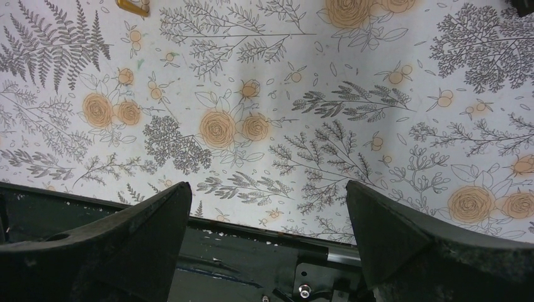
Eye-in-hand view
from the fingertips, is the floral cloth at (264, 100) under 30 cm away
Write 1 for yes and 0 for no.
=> 1
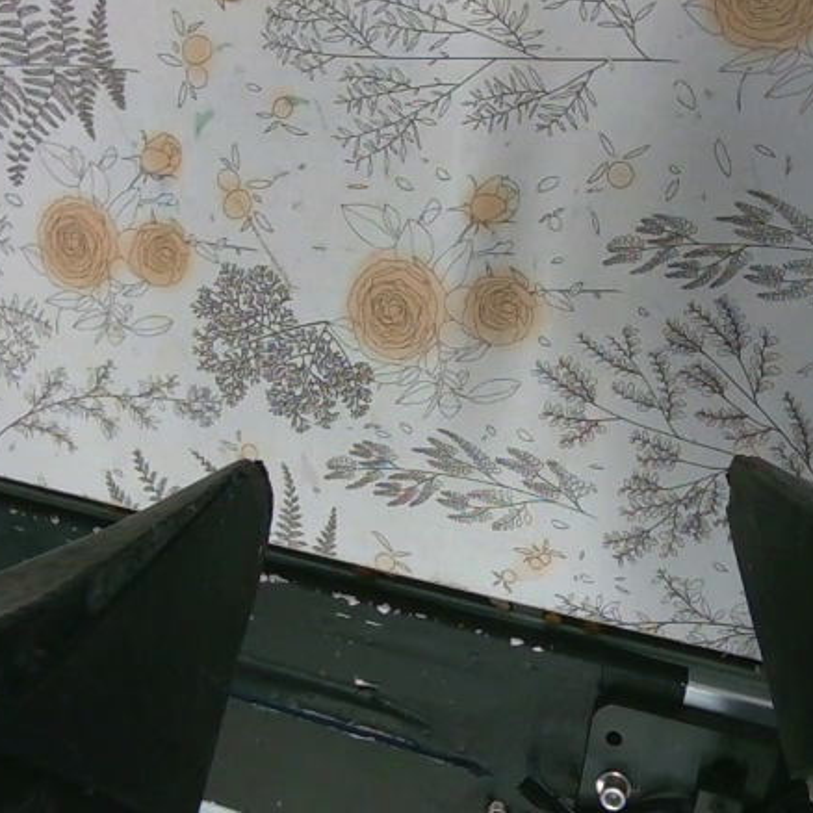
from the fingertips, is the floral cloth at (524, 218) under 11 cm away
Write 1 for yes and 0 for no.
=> 0
